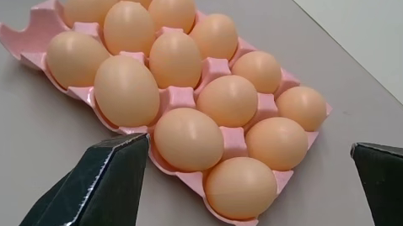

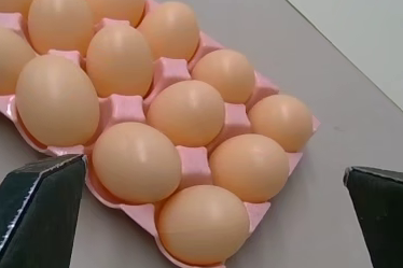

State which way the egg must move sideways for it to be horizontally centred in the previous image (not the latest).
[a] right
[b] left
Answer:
[a]
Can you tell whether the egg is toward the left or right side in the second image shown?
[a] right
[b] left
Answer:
[b]
